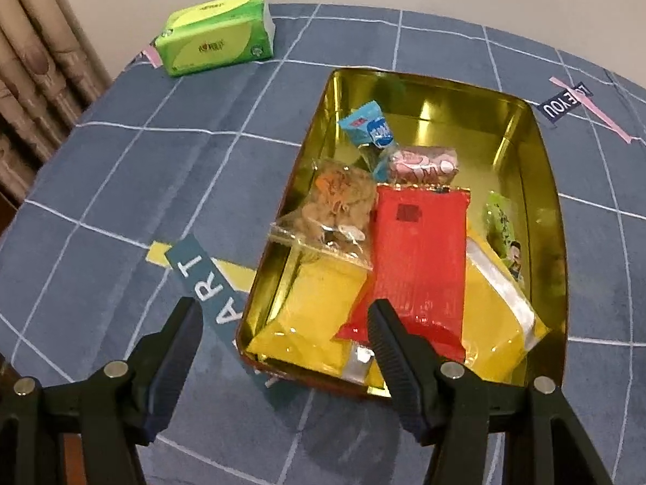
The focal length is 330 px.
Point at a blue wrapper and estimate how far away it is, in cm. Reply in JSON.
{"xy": [369, 126], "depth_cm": 23.7}
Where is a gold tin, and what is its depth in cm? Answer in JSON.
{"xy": [545, 186], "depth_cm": 17.8}
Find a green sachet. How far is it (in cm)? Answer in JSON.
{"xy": [505, 235], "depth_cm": 18.8}
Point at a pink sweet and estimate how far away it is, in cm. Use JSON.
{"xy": [423, 165], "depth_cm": 21.3}
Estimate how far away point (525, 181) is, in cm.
21.7
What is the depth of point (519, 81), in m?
0.293
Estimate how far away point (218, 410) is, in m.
0.175
